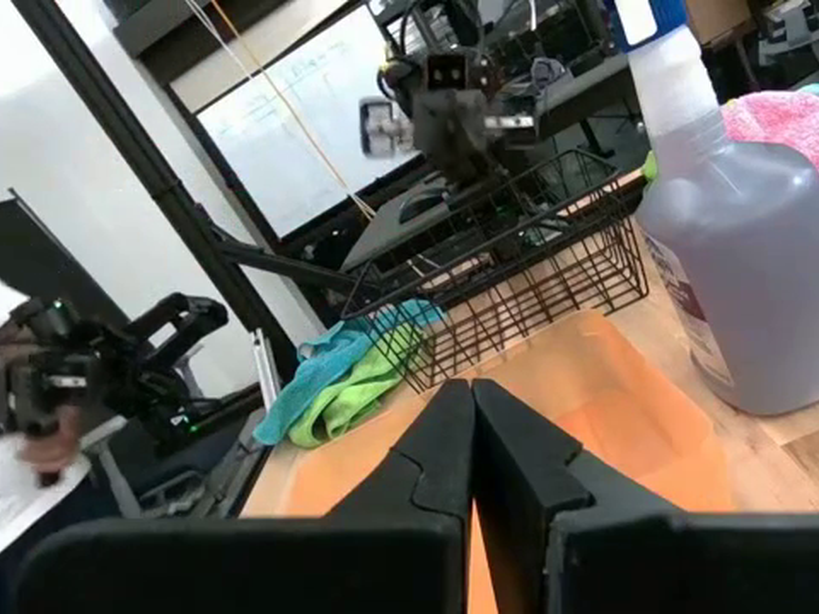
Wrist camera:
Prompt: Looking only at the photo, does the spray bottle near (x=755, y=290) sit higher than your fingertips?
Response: yes

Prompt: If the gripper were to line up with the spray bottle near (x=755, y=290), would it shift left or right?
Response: right

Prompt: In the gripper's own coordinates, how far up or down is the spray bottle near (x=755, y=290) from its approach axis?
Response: down by 3.4 cm

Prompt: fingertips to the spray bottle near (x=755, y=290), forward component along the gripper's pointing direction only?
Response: about 17.1 cm

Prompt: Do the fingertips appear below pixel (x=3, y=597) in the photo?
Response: no

